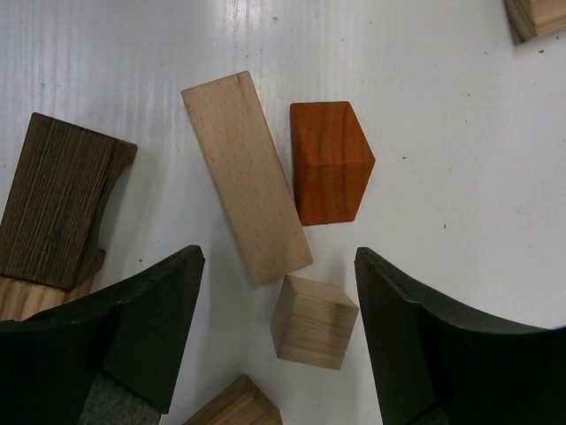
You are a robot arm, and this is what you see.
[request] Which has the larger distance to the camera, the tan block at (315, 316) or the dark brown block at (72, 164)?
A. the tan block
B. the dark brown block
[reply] A.
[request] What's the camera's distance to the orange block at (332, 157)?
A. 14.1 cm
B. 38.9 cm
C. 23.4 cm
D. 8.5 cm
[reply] A.
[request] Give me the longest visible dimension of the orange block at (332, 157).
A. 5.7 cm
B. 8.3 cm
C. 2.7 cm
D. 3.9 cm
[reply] A.
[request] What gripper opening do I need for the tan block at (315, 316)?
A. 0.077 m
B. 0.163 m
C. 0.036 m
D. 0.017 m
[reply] C.
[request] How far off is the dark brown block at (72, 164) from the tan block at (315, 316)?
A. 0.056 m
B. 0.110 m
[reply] B.
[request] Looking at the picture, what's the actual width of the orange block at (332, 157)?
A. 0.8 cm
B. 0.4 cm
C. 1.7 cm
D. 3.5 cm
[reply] D.
